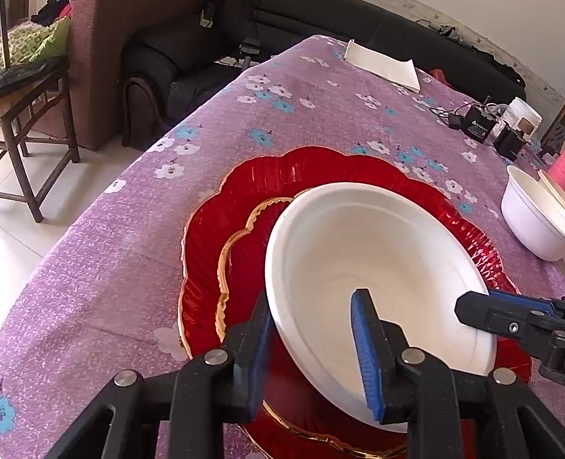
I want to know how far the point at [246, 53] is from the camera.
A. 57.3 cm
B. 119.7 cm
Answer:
B
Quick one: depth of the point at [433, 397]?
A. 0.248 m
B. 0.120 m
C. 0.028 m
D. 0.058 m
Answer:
D
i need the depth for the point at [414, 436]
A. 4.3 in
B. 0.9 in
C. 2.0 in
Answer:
C
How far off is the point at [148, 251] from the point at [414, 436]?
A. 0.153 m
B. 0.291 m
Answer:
A
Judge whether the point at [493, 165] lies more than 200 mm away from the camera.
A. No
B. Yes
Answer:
B
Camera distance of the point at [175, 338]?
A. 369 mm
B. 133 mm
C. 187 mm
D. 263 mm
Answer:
B
